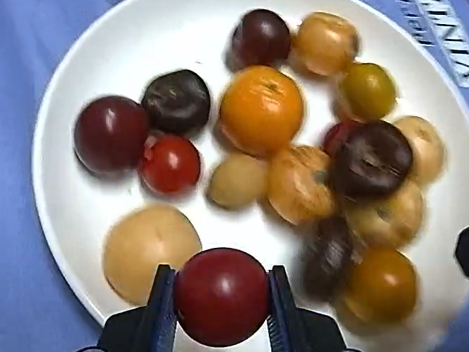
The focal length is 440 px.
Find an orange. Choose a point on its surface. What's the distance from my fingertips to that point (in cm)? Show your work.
Where the fingertips would meet: pixel (221, 282), depth ≈ 13.1 cm
Orange: pixel (261, 103), depth ≈ 21.5 cm
Forward = object depth - fingertip depth = 21.5 - 13.1 = 8.4 cm
Right of the fingertips ≈ 2.0 cm
Down from the fingertips ≈ -6.7 cm
Straight-line distance = sqrt(forward^2 + right^2 + down^2) = sqrt(8.4^2 + 2.0^2 + (-6.7)^2) = 10.9 cm
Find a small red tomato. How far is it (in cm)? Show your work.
Position in the image: (221, 301)
Edges: (174, 297), (268, 297)
Size in the image = 268 - 174 = 94 px
Actual size ≈ 2.4 cm
Depth = focal length * actual size / size in the image = 440 * 2.4 / 94 = 11.2 cm
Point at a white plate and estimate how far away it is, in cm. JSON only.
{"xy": [178, 23], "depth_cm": 26.5}
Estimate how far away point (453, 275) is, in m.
0.208
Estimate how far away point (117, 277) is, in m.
0.180
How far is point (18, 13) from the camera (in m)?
0.276
